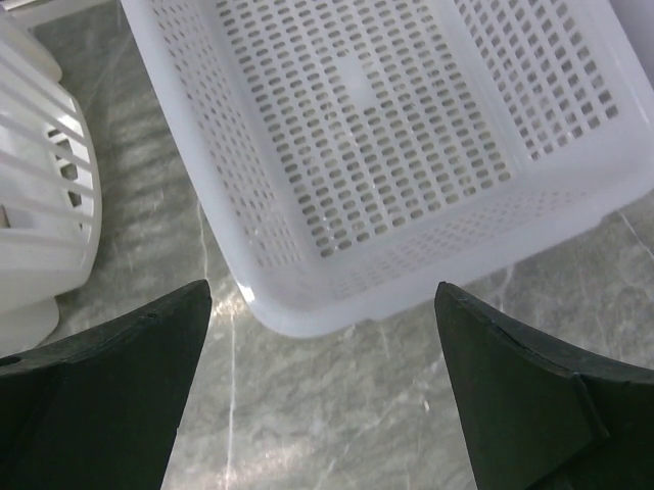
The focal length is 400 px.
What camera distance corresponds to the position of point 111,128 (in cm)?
34.5

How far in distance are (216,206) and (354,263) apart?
13.2 cm

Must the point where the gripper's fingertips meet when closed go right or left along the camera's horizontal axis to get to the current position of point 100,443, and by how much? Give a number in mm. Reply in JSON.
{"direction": "left", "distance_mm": 43}

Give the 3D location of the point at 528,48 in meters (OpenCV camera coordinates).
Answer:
(0.140, -0.140, 0.287)

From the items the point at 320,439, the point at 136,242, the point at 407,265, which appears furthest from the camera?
the point at 136,242

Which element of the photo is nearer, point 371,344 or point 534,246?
point 534,246

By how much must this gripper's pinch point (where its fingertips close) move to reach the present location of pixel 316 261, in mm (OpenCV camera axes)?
(-10, -3, 178)

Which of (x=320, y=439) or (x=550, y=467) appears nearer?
(x=550, y=467)

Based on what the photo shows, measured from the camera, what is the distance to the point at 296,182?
336 millimetres

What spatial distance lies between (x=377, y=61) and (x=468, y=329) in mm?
295

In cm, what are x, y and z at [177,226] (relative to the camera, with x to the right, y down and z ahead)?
(-13.1, -1.4, 33.5)

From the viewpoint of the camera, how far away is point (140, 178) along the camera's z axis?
0.339 metres

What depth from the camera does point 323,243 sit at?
0.331 metres

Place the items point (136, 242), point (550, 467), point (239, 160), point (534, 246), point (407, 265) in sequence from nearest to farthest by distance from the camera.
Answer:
point (550, 467) → point (534, 246) → point (407, 265) → point (239, 160) → point (136, 242)

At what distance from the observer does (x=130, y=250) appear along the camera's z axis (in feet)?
1.094

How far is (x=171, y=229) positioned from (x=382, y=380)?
0.213m

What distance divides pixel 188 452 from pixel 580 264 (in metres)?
0.350

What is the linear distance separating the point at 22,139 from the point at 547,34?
1.127 feet

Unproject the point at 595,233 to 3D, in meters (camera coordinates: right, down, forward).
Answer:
(0.215, -0.008, 0.328)

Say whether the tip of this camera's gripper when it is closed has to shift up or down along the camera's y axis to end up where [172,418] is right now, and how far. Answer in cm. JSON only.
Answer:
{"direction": "down", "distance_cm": 3.3}

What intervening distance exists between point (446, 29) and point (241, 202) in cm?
24.3

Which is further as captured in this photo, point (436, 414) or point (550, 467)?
point (436, 414)

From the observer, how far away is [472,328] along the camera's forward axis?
0.109 m

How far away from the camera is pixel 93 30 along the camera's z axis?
0.354m

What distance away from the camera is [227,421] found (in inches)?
12.50

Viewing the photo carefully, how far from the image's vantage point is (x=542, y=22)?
10.64 inches

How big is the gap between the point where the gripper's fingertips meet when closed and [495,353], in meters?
0.070
